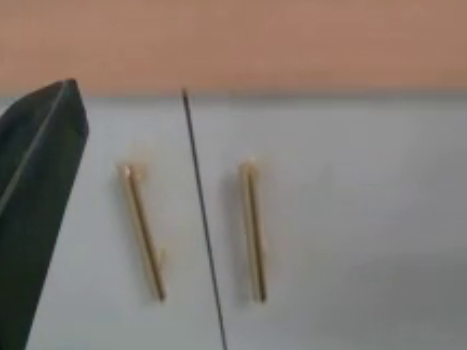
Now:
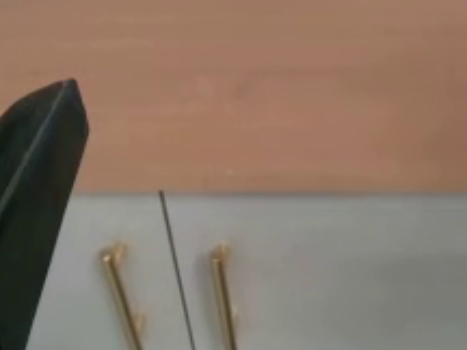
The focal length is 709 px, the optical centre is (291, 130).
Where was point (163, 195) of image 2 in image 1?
[186, 98]
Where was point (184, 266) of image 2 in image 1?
[209, 188]
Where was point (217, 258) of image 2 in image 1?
[246, 177]
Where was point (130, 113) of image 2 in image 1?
[148, 16]
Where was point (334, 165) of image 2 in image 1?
[375, 61]
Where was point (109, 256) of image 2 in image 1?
[129, 170]
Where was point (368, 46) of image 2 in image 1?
out of view
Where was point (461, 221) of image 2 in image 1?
out of view
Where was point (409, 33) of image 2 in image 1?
out of view
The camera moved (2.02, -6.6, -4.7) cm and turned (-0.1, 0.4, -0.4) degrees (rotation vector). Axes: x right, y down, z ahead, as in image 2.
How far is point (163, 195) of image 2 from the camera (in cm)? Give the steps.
Match in image 1: (186, 98)
Lens distortion: small
Without the rotation = (186, 98) rotated by (0.1, -0.4, 0.4) degrees = (181, 96)
Shift in y = 96 − 195 = -99 px
Pixels from centre = 96 − 130 = -34 px
Depth = (focal length × move down − pixels from centre × move ahead) / shift = (709 × (-6.6) − (-34) × (-4.7)) / (-99) = (-4679.4 − 159.8) / (-99) = -4839.2 / (-99) = 48.9 cm
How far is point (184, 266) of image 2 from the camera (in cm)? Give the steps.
Match in image 1: (209, 188)
Lens distortion: small
Without the rotation = (209, 188) rotated by (0.1, -0.4, 0.4) degrees = (204, 186)
Shift in y = 186 − 266 = -80 px
Pixels from centre = 186 − 130 = 56 px
Depth = (focal length × move down − pixels from centre × move ahead) / shift = (709 × (-6.6) − 56 × (-4.7)) / (-80) = (-4679.4 − (-263.2)) / (-80) = -4416.2 / (-80) = 55.2 cm
